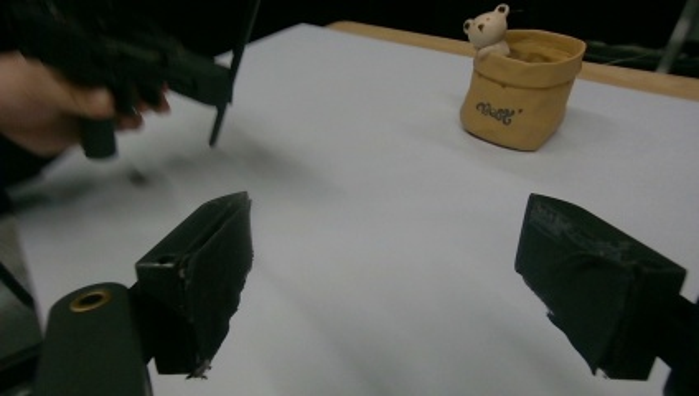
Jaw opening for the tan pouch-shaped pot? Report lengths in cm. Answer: 7.3 cm.
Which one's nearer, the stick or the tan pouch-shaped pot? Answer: The stick.
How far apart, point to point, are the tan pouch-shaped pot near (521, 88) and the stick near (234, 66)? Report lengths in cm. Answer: 20.7 cm.
